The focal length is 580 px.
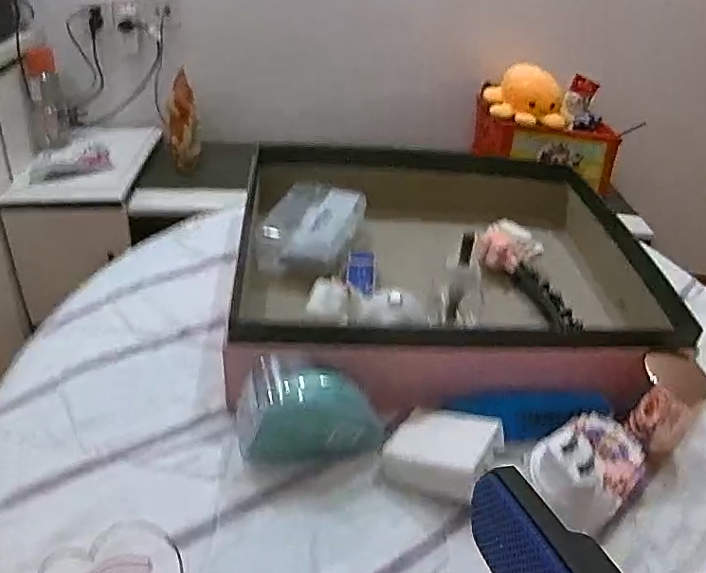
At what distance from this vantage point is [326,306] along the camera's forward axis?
12.01 inches

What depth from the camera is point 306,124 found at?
1.435 metres

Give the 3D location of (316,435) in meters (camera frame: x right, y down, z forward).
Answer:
(-0.016, 0.069, 0.268)

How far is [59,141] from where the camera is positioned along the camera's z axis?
1254 millimetres

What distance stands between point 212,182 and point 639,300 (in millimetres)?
1022

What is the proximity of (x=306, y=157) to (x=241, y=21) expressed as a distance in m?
0.981

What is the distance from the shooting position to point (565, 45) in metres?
1.360

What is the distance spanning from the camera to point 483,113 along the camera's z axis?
1.361 m

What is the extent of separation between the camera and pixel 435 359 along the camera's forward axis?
11.72 inches

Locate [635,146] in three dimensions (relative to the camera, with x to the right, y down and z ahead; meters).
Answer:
(0.837, -0.398, 1.525)

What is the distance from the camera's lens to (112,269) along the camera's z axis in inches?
15.97

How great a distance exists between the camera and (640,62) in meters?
1.385

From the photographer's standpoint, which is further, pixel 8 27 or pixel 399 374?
pixel 8 27

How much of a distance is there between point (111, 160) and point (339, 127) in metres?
0.571

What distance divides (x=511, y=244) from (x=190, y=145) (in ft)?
3.313

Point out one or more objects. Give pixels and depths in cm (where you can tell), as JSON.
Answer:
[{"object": "pink wall", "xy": [447, 368], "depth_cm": 30.2}, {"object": "white adapter", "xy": [443, 453], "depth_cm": 26.7}, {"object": "clear plastic case", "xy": [310, 224]}, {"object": "teal case", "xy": [305, 424], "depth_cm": 26.2}]

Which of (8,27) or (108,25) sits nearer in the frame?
(8,27)

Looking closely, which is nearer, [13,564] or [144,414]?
[13,564]
